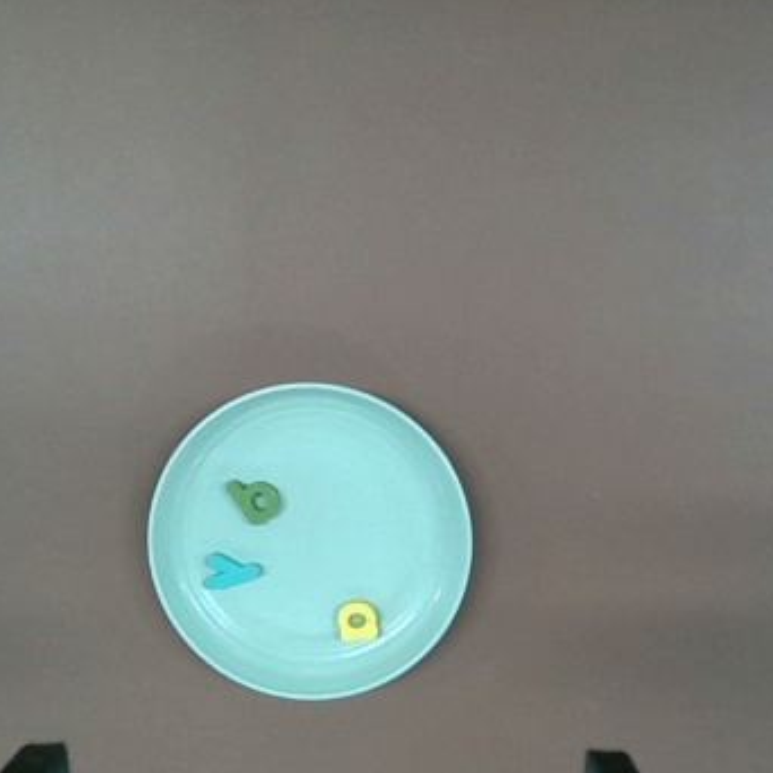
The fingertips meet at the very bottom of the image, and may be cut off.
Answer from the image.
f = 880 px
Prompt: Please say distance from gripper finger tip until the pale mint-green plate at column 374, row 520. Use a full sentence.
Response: The pale mint-green plate sits 0.389 meters from the gripper's fingertips.

